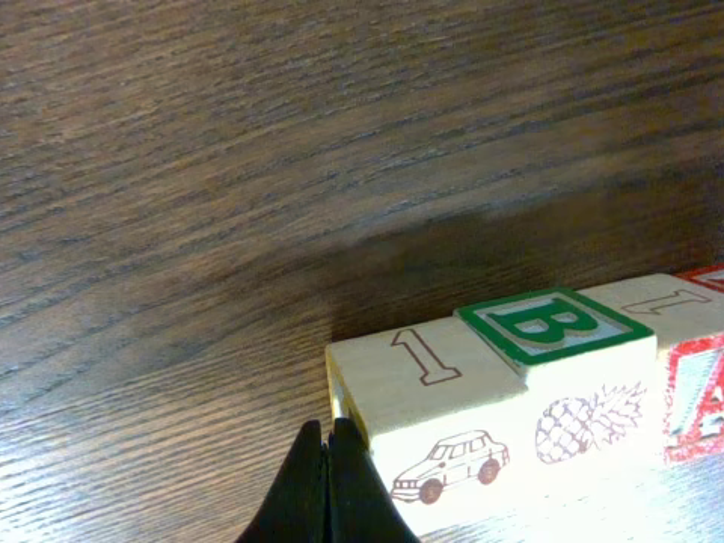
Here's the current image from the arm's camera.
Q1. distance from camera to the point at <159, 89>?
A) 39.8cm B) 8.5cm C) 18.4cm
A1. B

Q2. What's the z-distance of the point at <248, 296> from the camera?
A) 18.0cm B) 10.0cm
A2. B

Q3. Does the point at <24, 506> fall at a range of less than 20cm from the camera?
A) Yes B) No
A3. A

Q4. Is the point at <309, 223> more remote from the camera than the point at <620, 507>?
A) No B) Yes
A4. A

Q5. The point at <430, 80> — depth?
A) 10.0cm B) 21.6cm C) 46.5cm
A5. A

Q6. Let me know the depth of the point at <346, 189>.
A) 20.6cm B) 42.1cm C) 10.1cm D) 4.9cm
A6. C

